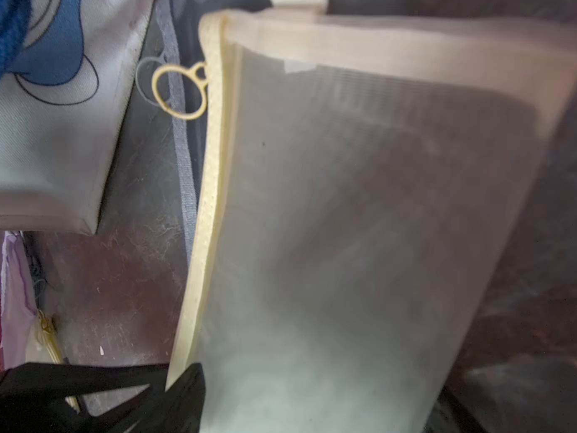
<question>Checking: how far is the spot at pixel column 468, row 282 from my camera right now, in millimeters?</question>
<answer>82 mm</answer>
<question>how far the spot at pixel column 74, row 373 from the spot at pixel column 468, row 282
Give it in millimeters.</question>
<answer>193 mm</answer>
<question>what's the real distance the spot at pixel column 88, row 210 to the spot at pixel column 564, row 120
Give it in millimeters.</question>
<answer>297 mm</answer>
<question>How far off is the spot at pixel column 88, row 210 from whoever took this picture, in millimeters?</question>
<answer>246 mm</answer>
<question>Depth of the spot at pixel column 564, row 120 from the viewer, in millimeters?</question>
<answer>66 mm</answer>
